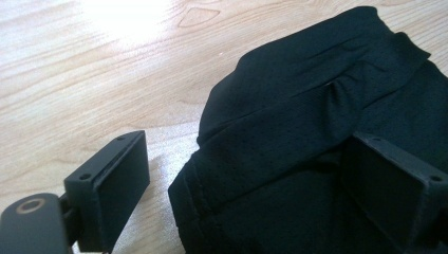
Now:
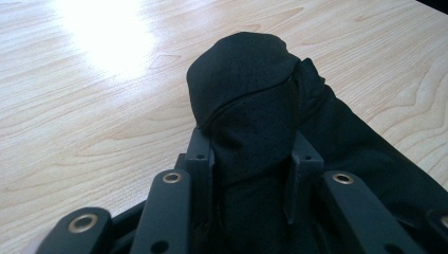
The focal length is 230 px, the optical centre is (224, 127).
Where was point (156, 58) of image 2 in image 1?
[187, 12]
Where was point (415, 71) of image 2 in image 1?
out of view
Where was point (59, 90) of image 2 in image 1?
[58, 50]
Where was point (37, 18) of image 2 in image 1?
out of view
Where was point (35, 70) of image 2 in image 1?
[23, 18]
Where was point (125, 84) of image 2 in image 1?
[146, 47]
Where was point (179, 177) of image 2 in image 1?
on the gripper
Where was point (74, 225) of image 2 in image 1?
on the gripper
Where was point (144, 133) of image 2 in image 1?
[175, 122]
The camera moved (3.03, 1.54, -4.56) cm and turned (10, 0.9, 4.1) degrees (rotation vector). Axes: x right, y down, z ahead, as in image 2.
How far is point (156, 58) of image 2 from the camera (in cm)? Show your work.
Same point in image 1: (187, 12)
Lens distortion: small
Corrected for the turn = (187, 12) rotated by (-10, -0.9, -4.1) degrees = (180, 61)
Shift in x = 180 - 156 = 24 px
Pixels from centre = 180 - 224 = -44 px
Depth = (focal length * move right - pixels from centre * move ahead) / shift = (230 * 3.03 - (-44) * (-4.56)) / 24 = (696.9 - 200.64) / 24 = 496.26 / 24 = 20.7 cm
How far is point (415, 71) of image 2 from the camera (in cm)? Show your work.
Same point in image 1: out of view, so can't triangulate
Estimated depth: about 22.3 cm
